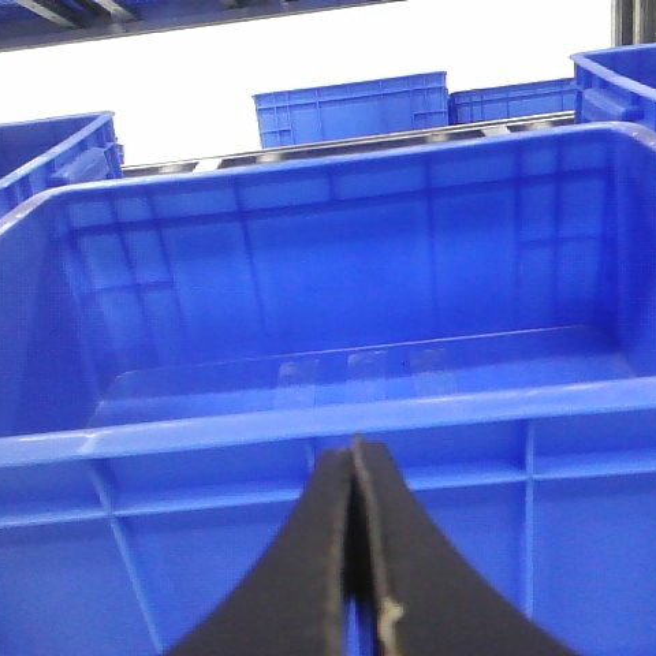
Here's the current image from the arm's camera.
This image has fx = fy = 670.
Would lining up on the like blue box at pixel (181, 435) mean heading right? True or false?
False
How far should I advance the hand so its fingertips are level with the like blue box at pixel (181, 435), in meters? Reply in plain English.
Counting only the direction the gripper points, the like blue box at pixel (181, 435) is ahead of the jaw tips by 0.089 meters.
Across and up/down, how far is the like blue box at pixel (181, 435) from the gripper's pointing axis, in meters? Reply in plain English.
The alignment correction needed for the like blue box at pixel (181, 435) in the gripper frame is 0.054 meters left and 0.041 meters down.
